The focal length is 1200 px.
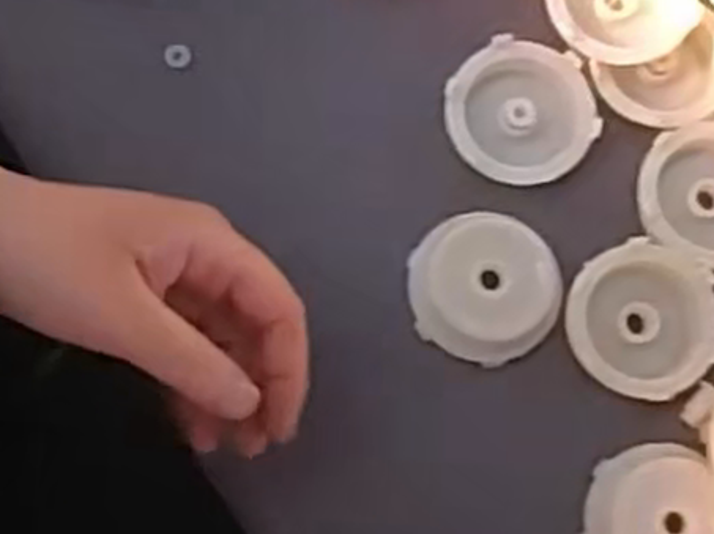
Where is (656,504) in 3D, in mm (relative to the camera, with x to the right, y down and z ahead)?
(103, 82, 417)

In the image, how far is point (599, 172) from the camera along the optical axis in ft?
1.47

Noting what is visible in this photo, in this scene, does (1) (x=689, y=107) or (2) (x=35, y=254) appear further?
(1) (x=689, y=107)

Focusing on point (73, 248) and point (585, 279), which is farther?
point (585, 279)

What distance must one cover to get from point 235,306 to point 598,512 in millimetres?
150

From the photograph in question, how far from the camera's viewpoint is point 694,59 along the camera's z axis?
18.10 inches

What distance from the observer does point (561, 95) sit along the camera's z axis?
0.45 meters

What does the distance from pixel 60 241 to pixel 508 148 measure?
0.592 ft

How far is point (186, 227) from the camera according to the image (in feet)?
1.20

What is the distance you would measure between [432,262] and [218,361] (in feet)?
0.34

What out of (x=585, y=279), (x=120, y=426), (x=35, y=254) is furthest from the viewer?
(x=120, y=426)

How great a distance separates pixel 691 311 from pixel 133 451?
304 mm

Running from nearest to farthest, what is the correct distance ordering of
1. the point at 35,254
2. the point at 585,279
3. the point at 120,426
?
the point at 35,254 < the point at 585,279 < the point at 120,426

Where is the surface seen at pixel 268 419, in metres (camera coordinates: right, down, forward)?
(-0.028, 0.048, 0.376)

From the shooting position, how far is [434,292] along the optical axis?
0.43 metres

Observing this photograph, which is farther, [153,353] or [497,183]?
[497,183]

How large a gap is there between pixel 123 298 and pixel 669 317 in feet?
0.68

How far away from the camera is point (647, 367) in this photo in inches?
17.16

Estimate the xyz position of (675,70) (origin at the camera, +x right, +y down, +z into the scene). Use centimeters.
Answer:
(12.1, -7.5, 46.0)

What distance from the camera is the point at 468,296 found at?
430 millimetres

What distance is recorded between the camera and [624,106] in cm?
44.8

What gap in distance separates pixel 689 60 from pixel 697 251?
0.08 m

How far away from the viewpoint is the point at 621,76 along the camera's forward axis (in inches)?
18.01
